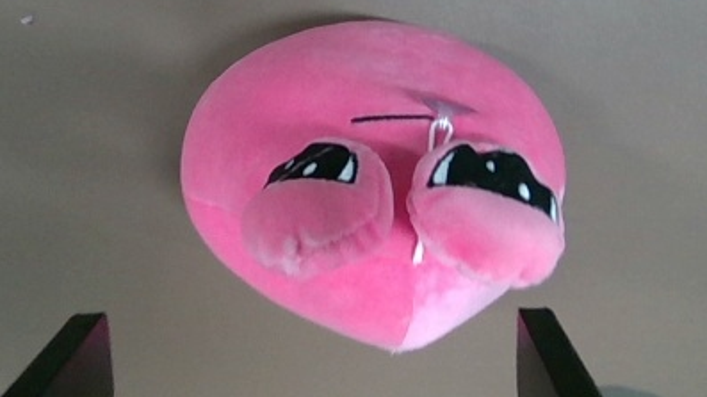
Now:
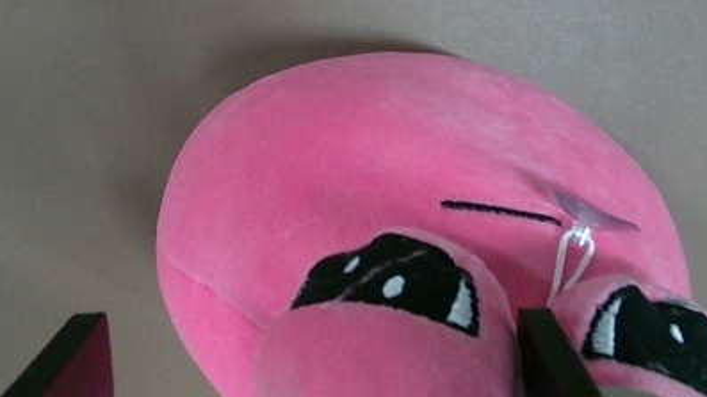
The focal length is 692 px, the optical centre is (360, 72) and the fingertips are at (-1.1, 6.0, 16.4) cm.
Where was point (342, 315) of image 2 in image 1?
[278, 188]
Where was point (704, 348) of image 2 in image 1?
[507, 171]
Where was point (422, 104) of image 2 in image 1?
[335, 59]
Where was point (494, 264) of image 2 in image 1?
[385, 150]
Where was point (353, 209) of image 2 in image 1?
[295, 135]
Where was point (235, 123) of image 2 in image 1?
[216, 98]
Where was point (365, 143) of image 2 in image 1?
[298, 92]
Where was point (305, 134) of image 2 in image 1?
[260, 93]
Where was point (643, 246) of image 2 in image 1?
[498, 123]
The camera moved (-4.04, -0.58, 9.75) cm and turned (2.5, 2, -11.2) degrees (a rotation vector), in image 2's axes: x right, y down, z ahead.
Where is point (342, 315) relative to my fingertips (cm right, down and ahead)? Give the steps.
Same point in image 1: (278, 188)
Lens distortion: small
Corrected for the turn = (278, 188) rotated by (-2.5, -2, 11.2) degrees = (229, 199)
Parallax in y = 199 - 315 = -116 px
Pixels from centre = 199 - 72 = 127 px
Depth = (focal length * move down - pixels from centre * move ahead) / parallax = (692 * (-0.58) - 127 * 9.75) / (-116) = (-401.36 - 1238.25) / (-116) = -1639.61 / (-116) = 14.1 cm
Right of the camera = (x - centre x) * depth / focal length = (342 - 360) * 14.1 / 692 = -0.4 cm
Down from the camera = (y - centre y) * depth / focal length = (315 - 72) * 14.1 / 692 = 5.0 cm
Offset = (right, down, depth) - fingertips = (-0.4, 5.0, 14.1) - (-1.1, 6.0, 16.4) = (0.7, -1.0, -2.3) cm
Would closing now pinch that exact spot? maybe
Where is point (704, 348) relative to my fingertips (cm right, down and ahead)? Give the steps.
Same point in image 1: (507, 171)
Lens distortion: small
Corrected for the turn = (507, 171) rotated by (-2.5, -2, 11.2) degrees = (458, 226)
Parallax in x = 458 - 704 = -246 px
Pixels from centre = 458 - 360 = 98 px
Depth = (focal length * move right - pixels from centre * move ahead) / parallax = (692 * (-4.04) - 98 * 9.75) / (-246) = (-2795.68 - 955.5) / (-246) = -3751.18 / (-246) = 15.2 cm
Right of the camera = (x - centre x) * depth / focal length = (704 - 360) * 15.2 / 692 = 7.6 cm
Down from the camera = (y - centre y) * depth / focal length = (348 - 72) * 15.2 / 692 = 6.1 cm
Offset = (right, down, depth) - fingertips = (7.6, 6.1, 15.2) - (-1.1, 6.0, 16.4) = (8.7, 0.1, -1.2) cm
Would closing now pinch that exact spot? no
